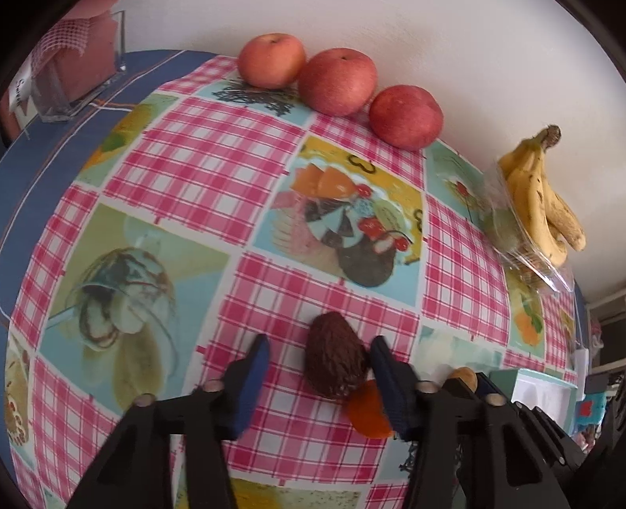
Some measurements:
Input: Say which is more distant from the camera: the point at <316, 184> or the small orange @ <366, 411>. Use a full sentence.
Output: Between the point at <316, 184> and the small orange @ <366, 411>, the more distant from the lens is the point at <316, 184>.
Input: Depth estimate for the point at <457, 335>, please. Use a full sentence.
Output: The z-distance from the camera to the point at <457, 335> is 155 millimetres.
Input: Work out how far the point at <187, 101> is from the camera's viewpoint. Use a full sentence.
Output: Judging by eye, the point at <187, 101> is 170 millimetres from the camera.
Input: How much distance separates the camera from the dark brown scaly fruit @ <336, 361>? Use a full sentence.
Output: The dark brown scaly fruit @ <336, 361> is at a depth of 100 millimetres.
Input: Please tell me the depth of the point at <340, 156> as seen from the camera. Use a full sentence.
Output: Relative to the camera, the point at <340, 156> sits at a depth of 189 millimetres.
